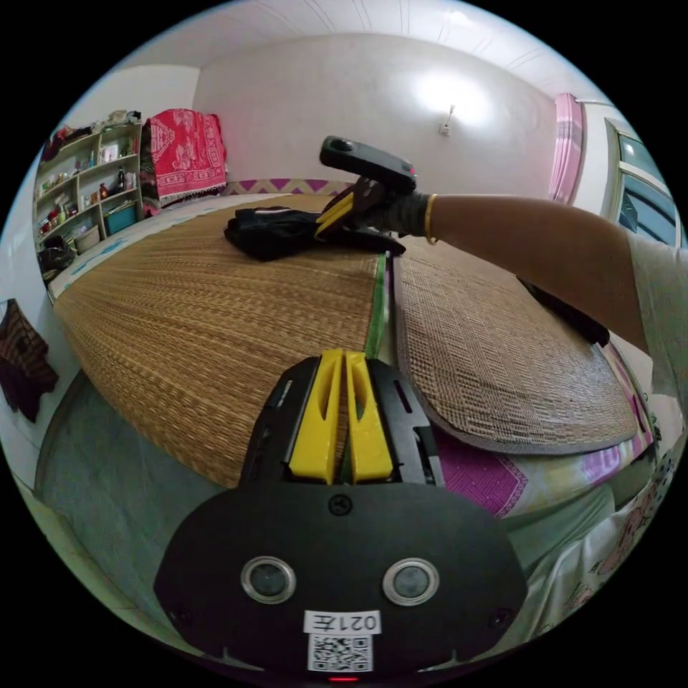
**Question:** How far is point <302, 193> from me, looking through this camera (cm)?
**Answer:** 160.1 cm.

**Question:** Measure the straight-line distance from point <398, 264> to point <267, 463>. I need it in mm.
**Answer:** 448 mm.

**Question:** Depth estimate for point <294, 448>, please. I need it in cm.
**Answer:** 6.8 cm.

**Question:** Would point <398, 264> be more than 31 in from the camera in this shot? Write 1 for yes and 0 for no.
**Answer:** 0

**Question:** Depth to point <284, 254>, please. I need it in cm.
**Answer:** 34.2 cm.

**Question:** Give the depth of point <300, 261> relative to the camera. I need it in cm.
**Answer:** 33.5 cm.

